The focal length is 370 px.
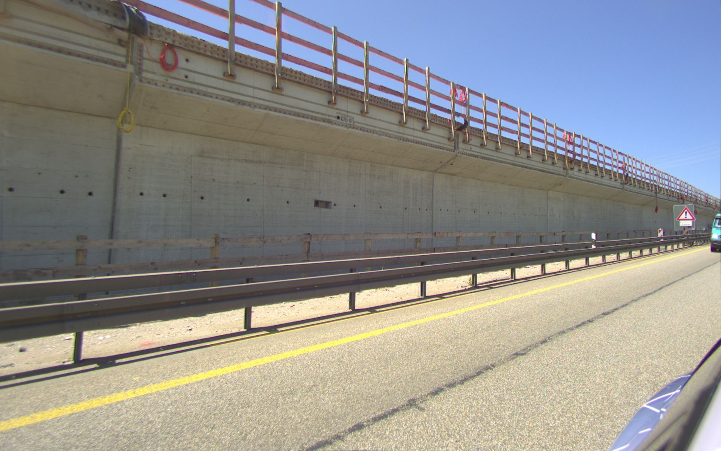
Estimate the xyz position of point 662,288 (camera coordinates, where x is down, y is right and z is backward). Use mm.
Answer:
(1521, 7208, -8747)

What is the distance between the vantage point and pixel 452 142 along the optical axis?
517 inches

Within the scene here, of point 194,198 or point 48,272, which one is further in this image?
point 194,198

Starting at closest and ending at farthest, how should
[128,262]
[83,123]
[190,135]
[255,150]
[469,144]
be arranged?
[128,262]
[83,123]
[190,135]
[255,150]
[469,144]

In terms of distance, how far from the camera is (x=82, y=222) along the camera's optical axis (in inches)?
284

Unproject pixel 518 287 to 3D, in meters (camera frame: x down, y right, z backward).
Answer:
(1.53, 3.89, -8.89)

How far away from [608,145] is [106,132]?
2616 cm

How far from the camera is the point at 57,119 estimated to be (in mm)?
6978

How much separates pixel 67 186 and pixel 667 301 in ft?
38.4

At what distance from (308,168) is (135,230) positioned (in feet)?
14.7

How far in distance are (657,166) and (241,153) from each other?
3595 centimetres

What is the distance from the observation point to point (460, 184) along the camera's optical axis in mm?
15059

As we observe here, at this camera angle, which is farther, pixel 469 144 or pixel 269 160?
pixel 469 144

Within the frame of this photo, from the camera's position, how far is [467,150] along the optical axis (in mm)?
13686

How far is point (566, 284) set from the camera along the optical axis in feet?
30.9

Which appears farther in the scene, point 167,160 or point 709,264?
point 709,264

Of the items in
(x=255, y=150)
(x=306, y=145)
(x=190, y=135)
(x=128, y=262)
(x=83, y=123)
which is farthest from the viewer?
(x=306, y=145)

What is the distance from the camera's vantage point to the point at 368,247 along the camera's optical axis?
982cm

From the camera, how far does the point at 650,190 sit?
30.3 m

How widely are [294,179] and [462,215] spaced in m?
7.85

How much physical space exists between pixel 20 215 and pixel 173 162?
8.97 feet

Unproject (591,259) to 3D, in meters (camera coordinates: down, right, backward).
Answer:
(1.62, 10.43, -16.49)

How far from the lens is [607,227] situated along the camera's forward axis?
26183 millimetres
